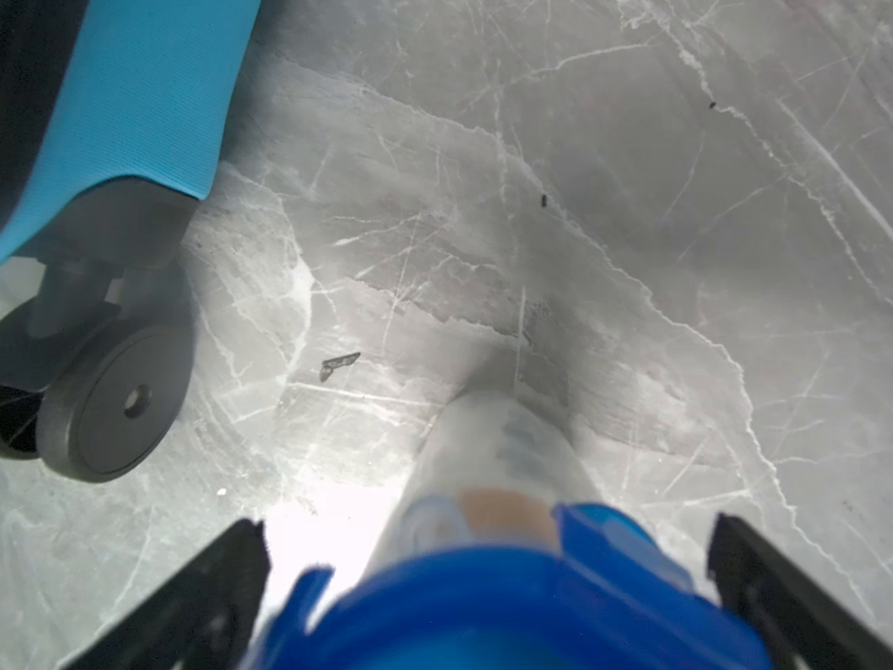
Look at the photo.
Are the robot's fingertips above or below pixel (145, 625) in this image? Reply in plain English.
The robot's fingertips appear above pixel (145, 625) in the image.
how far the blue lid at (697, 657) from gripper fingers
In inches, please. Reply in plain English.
Measured at the fingertips, my distance to the blue lid at (697, 657) is 1.7 in.
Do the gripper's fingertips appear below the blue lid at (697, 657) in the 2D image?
No.
